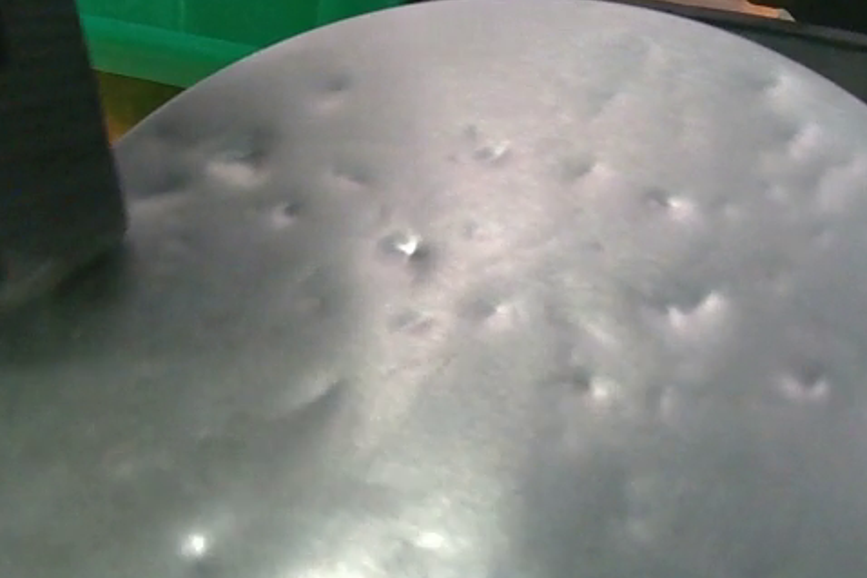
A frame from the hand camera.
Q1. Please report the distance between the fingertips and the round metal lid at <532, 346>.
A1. 2.0 inches

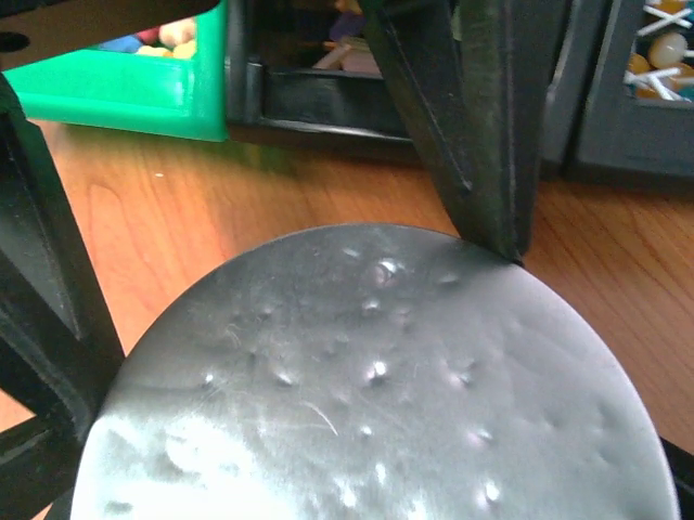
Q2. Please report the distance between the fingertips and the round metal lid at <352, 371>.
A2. 1.2 inches

